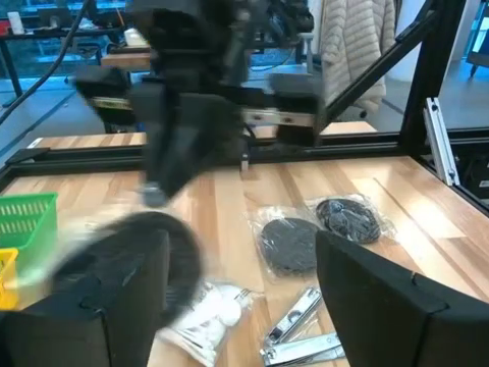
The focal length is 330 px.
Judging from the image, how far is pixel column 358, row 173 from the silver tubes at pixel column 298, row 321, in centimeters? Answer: 32.8 cm
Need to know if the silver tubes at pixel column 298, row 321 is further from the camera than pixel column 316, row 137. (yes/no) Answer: yes
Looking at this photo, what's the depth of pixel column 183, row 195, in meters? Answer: 0.512 m
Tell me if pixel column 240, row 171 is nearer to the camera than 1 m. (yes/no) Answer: yes
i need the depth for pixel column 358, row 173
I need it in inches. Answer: 22.5 in
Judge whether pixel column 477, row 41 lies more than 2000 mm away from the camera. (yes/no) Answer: yes
